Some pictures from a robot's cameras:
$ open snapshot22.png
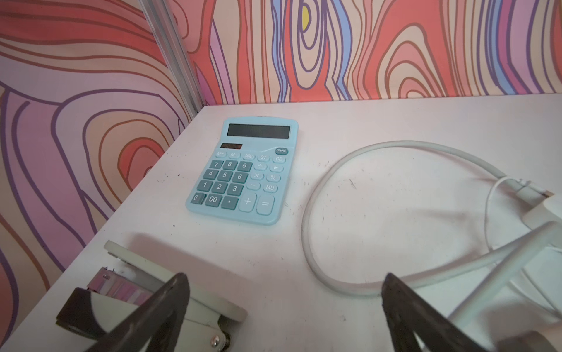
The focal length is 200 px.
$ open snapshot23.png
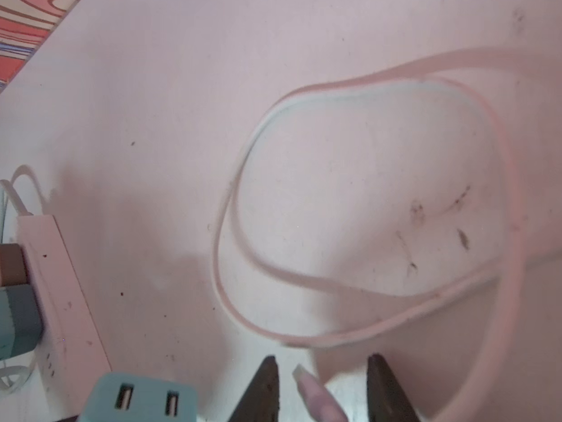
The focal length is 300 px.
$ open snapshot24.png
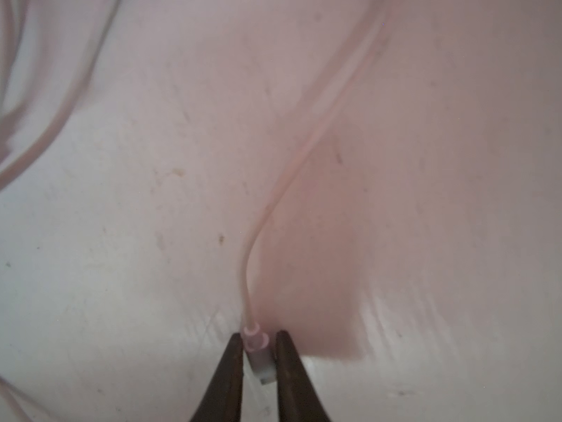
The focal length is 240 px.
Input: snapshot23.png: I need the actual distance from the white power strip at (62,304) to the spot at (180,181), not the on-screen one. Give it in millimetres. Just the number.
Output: 157
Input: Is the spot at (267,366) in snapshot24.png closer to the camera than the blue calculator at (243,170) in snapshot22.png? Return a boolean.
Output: True
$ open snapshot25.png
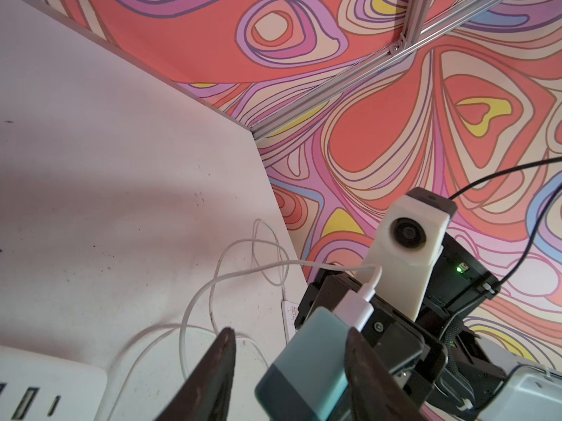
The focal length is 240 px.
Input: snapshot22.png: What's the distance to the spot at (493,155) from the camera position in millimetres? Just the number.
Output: 247
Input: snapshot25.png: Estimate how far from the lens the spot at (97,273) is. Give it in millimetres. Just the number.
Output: 194
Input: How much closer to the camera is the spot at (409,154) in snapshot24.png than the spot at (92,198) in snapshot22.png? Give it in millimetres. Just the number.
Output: 198
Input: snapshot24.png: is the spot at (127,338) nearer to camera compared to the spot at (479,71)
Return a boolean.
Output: False
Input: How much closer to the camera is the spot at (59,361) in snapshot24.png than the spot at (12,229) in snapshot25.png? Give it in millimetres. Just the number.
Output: 49
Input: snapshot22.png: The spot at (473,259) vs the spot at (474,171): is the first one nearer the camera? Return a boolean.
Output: True
